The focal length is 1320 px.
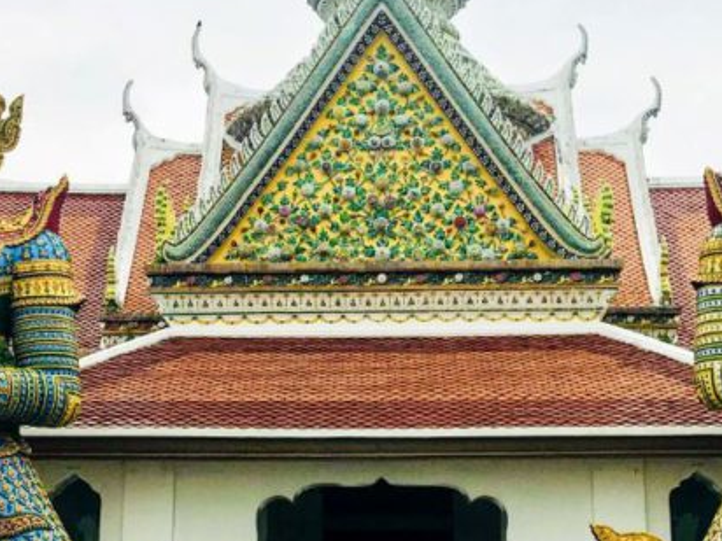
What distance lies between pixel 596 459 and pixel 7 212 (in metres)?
7.99

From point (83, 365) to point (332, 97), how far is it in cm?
322

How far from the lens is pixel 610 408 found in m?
9.27

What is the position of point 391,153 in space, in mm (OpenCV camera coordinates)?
(263, -1015, 11528)

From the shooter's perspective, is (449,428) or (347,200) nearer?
(449,428)

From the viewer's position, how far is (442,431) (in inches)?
353

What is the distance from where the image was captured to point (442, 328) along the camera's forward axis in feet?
36.1

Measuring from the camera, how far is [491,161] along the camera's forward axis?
37.3 ft

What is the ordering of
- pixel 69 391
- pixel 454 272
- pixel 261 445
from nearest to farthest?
1. pixel 69 391
2. pixel 261 445
3. pixel 454 272

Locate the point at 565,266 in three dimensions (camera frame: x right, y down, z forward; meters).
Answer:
(1.68, -0.03, 10.97)

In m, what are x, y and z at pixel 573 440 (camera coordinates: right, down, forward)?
(1.47, 1.17, 9.14)

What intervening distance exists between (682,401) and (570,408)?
82 cm

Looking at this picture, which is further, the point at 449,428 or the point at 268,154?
the point at 268,154

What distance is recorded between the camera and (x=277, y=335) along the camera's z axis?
1099cm

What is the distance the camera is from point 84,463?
9.63m

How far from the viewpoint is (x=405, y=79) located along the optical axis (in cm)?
1174

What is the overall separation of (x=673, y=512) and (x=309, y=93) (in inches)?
185

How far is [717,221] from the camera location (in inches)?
310

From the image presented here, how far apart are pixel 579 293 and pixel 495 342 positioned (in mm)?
849

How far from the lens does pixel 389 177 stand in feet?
37.5

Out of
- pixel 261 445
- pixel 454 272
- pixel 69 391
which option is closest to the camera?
pixel 69 391

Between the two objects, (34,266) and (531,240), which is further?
(531,240)

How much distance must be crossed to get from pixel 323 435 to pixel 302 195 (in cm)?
294
